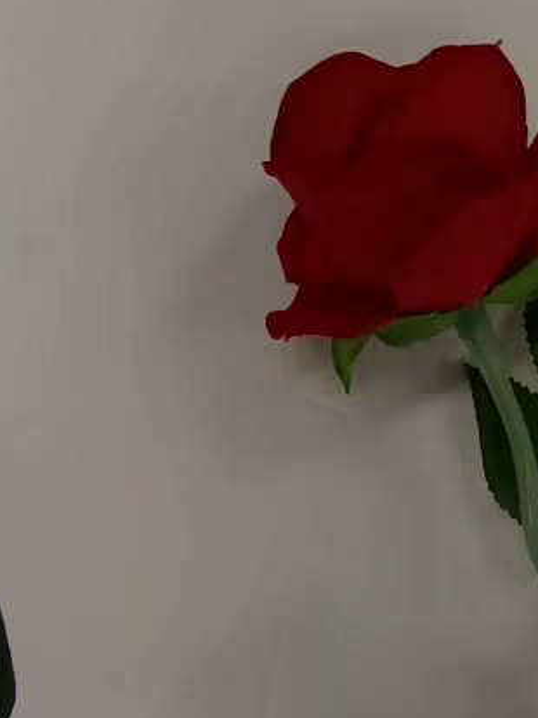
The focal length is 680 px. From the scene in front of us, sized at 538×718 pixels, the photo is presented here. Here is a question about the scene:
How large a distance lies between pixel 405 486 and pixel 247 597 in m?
0.052

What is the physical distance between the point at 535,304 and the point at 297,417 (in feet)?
0.244

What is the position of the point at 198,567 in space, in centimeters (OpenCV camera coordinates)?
(-1.9, 5.6, 19.3)

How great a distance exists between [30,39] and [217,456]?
141 mm

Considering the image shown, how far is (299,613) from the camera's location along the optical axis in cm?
19.2

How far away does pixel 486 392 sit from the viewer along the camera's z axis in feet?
0.621

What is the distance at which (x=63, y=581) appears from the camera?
19.2 cm

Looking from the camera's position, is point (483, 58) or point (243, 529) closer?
point (483, 58)

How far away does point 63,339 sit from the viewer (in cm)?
19.8

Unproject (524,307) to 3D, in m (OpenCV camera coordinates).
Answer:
(0.074, -0.015, 0.191)

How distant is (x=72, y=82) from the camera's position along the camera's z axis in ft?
0.672

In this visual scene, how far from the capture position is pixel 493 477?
0.189m

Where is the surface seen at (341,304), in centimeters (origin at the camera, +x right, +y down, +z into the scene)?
(1.6, -1.3, 15.4)

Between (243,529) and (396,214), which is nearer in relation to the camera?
(396,214)

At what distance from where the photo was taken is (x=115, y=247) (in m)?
0.200

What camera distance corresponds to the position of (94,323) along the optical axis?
199mm

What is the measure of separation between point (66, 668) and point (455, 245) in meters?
0.148

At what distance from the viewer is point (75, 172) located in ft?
0.664

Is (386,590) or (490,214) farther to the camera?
(386,590)

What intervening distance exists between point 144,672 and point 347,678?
2.12 inches

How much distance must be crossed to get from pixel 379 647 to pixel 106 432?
95 millimetres
